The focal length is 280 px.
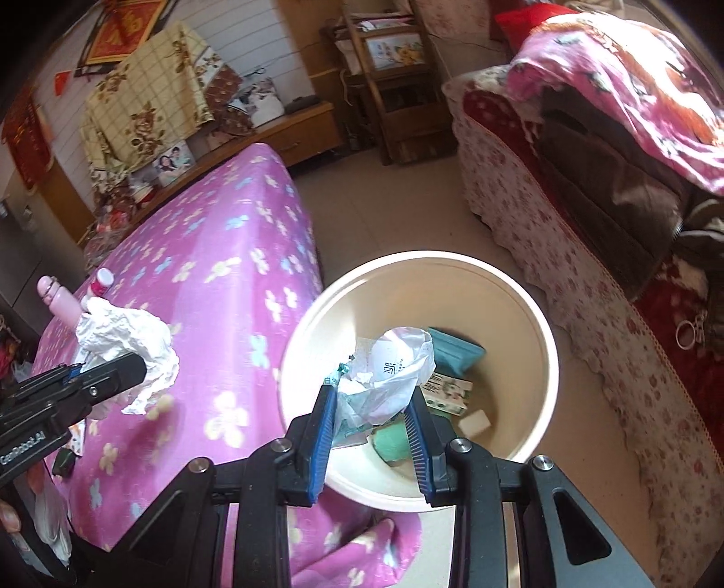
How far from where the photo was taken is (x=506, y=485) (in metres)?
0.062

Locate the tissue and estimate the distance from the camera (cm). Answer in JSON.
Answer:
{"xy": [131, 344], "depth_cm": 11.6}

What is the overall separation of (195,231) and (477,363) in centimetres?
48.3

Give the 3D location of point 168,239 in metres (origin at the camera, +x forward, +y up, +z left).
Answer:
(0.407, 0.149, 0.370)

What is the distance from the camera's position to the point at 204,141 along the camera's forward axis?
1210 mm

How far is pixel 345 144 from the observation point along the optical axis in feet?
4.774

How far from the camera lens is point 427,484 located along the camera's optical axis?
0.228 feet

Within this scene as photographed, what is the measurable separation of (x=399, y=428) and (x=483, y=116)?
0.598m

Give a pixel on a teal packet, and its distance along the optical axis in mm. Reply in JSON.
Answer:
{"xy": [457, 351], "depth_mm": 382}

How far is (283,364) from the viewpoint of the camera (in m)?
0.270

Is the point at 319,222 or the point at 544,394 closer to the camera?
the point at 544,394

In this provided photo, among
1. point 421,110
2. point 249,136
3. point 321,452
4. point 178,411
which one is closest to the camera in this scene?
point 321,452

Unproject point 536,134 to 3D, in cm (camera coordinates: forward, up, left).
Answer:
(33.5, 32.2, -29.6)

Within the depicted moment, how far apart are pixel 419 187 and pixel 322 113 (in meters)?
0.649

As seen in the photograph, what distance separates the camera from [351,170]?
133.8 centimetres

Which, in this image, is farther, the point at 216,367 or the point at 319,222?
the point at 319,222

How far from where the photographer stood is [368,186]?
1.175m

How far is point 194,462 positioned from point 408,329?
0.326ft

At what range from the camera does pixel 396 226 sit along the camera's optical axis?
938mm

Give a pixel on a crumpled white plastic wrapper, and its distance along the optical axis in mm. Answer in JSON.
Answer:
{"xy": [394, 371], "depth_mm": 113}
